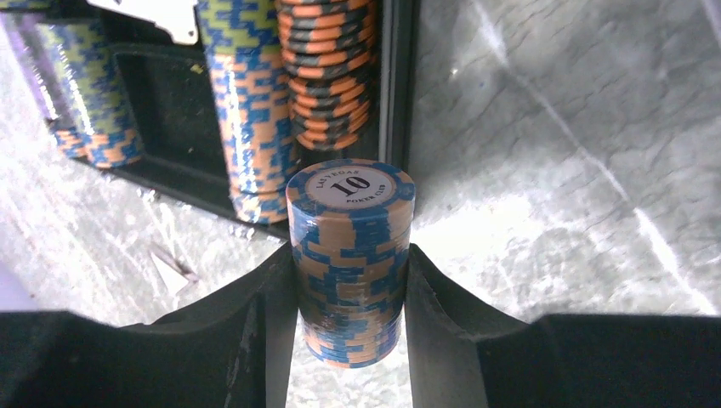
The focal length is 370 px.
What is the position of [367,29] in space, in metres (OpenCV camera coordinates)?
(0.000, -0.064, 0.136)

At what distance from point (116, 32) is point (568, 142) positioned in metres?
0.26

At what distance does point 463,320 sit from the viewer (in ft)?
0.24

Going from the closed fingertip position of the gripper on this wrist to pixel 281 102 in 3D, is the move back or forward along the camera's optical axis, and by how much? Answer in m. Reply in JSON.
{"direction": "forward", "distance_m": 0.020}

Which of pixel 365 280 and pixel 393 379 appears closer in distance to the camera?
pixel 365 280

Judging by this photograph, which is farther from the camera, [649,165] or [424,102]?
[424,102]

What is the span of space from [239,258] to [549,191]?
0.807ft

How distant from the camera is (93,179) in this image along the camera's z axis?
15.04 inches

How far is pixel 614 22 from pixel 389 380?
0.27m

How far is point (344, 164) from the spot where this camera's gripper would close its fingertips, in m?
0.04

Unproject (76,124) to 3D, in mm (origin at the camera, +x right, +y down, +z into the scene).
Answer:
(-195, -52, 245)

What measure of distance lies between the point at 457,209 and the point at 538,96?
66 millimetres

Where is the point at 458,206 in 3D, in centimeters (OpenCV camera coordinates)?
(4.6, 0.2, 18.8)

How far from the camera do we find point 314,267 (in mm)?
114

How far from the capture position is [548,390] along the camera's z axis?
36 millimetres

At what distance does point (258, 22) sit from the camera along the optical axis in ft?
0.49

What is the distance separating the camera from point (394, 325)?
132 mm

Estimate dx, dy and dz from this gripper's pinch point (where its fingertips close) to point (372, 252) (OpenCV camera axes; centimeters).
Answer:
(0.7, -0.4, -4.1)

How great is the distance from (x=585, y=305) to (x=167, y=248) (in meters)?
0.36

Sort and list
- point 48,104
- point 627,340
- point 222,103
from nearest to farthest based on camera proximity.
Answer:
point 627,340
point 222,103
point 48,104

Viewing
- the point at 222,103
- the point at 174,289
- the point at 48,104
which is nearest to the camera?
the point at 222,103

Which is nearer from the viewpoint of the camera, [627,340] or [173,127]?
[627,340]

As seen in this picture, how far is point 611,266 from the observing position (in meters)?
0.16

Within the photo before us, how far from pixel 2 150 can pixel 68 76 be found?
0.37 metres

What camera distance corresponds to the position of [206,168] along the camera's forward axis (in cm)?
24.2

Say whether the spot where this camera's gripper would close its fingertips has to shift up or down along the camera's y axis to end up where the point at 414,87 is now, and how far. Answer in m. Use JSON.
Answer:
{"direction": "up", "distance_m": 0.068}

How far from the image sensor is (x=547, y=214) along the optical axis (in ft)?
0.55
